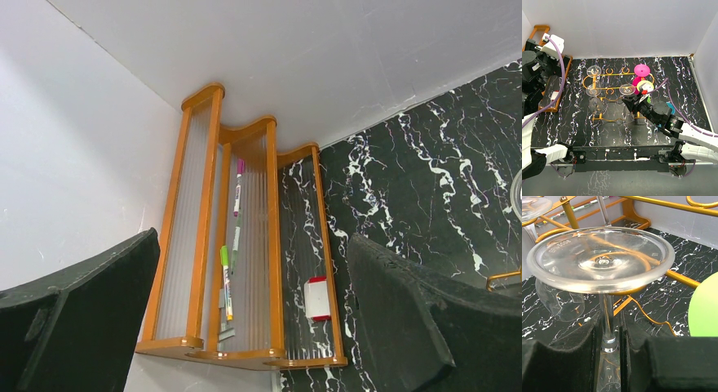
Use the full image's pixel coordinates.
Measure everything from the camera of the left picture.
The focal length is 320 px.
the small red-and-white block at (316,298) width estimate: 0.045m
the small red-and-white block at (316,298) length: 0.081m
